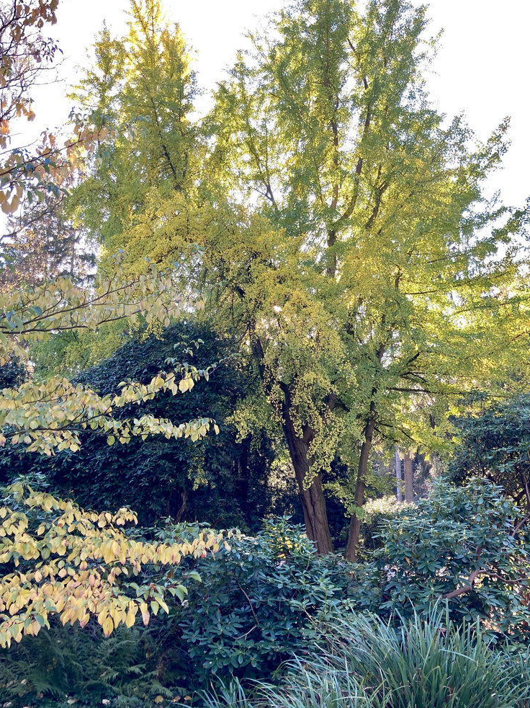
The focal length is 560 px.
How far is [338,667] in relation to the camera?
3.49 metres

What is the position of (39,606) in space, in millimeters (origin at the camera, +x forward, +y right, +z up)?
(2336, -939, -1050)

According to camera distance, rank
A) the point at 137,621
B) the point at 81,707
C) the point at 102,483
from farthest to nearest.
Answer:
1. the point at 102,483
2. the point at 137,621
3. the point at 81,707

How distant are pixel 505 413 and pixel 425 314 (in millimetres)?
2881

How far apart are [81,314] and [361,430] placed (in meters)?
7.57

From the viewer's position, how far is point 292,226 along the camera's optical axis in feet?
32.5

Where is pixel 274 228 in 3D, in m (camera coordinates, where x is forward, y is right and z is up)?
(9.58, 0.15, 2.13)

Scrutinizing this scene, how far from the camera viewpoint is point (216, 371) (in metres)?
8.55

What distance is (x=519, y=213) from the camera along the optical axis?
903 cm

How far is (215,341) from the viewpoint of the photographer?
8784mm

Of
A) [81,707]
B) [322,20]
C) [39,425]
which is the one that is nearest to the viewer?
[39,425]

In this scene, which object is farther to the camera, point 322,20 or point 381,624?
point 322,20

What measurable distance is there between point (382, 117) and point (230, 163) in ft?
9.56

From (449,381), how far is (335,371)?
2.00m

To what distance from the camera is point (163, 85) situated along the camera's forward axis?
33.3 ft

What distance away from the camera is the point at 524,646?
12.4 ft

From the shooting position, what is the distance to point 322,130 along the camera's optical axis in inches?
408

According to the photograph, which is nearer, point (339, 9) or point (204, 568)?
point (204, 568)

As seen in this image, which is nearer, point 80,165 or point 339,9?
point 80,165

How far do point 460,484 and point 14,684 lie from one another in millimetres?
5379

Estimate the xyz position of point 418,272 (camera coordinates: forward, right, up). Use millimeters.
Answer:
(8903, 2436, 1289)

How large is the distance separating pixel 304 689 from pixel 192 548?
38.7 inches

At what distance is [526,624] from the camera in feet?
13.2
